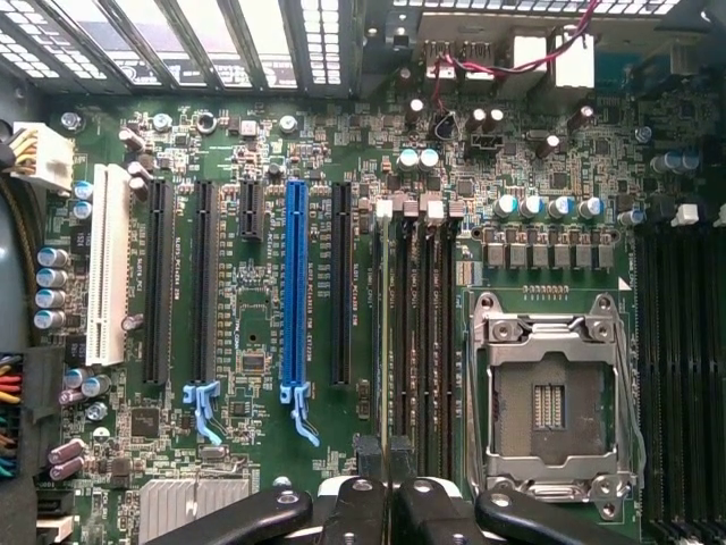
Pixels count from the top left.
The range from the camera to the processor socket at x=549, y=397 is 20.4 cm.
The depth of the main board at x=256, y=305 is 20.4 cm.
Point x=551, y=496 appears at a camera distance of 19.8 cm.
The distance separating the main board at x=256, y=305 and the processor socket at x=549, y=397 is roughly 14.0 cm.
